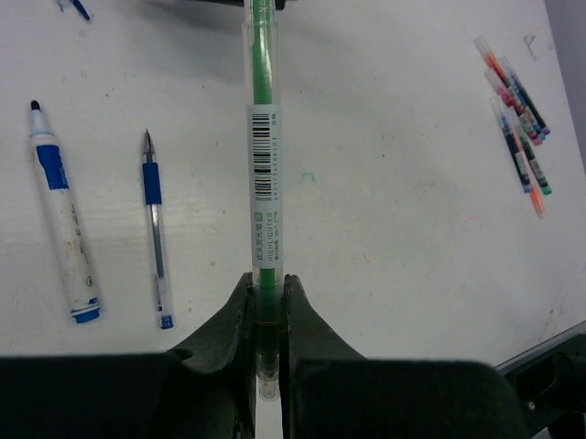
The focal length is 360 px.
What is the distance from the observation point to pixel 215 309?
259 mm

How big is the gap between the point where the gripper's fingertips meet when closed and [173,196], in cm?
14.3

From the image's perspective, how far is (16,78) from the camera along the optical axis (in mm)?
220

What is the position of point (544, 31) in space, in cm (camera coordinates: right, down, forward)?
(42.5, -33.0, 61.1)

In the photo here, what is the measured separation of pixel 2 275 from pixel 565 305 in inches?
24.96

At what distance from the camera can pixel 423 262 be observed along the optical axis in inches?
14.68

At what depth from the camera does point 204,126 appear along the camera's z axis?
0.277 meters

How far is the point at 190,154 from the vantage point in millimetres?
268

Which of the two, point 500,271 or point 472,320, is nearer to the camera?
point 472,320

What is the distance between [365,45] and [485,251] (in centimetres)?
27.9

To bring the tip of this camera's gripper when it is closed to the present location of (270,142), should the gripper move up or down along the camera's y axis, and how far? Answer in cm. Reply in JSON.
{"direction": "up", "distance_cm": 4.5}

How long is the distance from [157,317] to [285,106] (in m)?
0.203

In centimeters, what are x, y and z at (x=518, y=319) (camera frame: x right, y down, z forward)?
(27.5, 12.2, 44.2)

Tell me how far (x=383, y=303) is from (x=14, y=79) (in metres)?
0.328

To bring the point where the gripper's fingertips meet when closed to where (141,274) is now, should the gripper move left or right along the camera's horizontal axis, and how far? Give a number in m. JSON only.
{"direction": "left", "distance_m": 0.097}

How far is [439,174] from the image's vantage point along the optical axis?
1.343 feet

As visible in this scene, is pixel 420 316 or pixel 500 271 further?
pixel 500 271

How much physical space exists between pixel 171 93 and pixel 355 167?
17.6 centimetres

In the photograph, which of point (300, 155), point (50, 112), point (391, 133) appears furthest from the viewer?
point (391, 133)

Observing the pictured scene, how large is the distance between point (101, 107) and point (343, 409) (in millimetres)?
269

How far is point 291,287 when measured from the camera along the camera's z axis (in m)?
0.125

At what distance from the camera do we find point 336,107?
1.138ft

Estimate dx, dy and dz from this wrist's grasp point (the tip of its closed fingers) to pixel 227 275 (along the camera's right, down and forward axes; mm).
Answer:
(-45, 16, 119)

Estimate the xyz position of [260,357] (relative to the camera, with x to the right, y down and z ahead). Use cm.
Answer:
(-1.2, 4.4, 11.5)

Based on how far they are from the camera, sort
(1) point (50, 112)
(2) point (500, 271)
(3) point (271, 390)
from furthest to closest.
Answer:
(2) point (500, 271)
(1) point (50, 112)
(3) point (271, 390)

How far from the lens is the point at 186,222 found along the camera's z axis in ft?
0.847

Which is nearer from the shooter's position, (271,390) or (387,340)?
(271,390)
